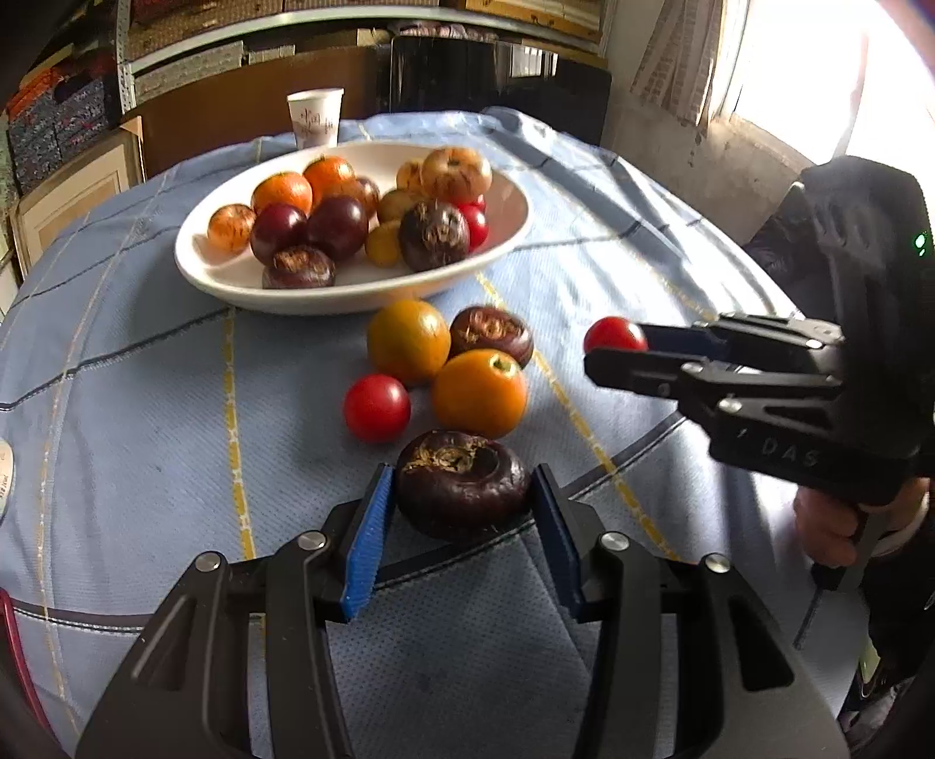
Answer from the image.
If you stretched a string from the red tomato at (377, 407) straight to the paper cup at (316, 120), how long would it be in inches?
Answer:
They're about 16.1 inches apart.
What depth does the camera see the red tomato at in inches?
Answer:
Somewhere near 5.3 inches.
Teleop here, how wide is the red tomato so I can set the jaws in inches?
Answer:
About 1.1 inches.
